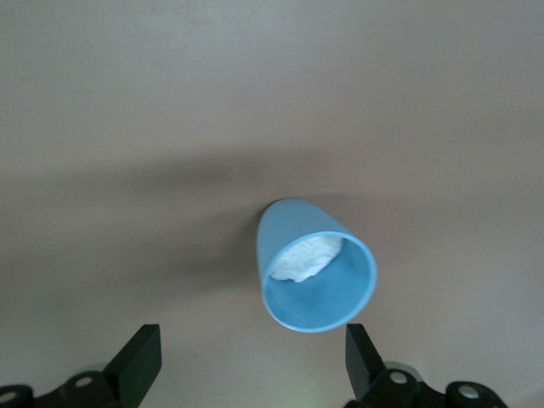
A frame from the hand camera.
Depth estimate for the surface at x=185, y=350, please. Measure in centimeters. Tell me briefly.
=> Close to 34.2cm.
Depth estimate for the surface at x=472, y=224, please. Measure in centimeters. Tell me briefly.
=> Close to 35.3cm.
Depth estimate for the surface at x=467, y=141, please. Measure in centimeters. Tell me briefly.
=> Close to 31.6cm.
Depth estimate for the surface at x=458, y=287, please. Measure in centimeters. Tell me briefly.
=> Close to 38.2cm.
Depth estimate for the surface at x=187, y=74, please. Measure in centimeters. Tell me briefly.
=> Close to 25.1cm.
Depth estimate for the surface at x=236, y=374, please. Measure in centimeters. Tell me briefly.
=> Close to 36.6cm.
